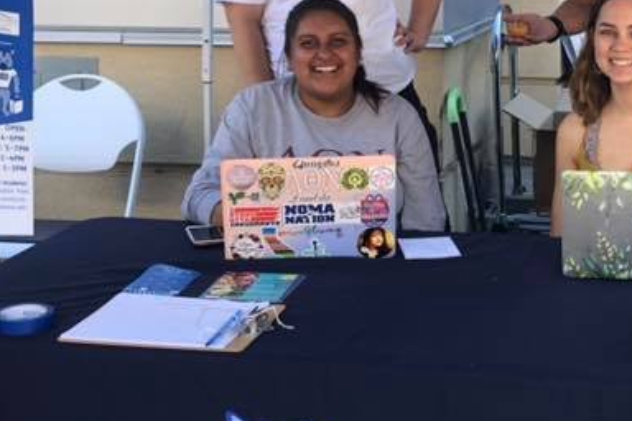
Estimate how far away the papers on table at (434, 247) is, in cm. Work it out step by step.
Edge pixels: (399, 250), (458, 246)
Real span ≈ 12.5 cm
Span in pixels = sqrt((458 - 399)^2 + (250 - 246)^2) = 59 px
Focal length ≈ 1180 px
Distance from the camera = focal length * real span / span in pixels = 1180 * 12.5 / 59 = 250.0 cm
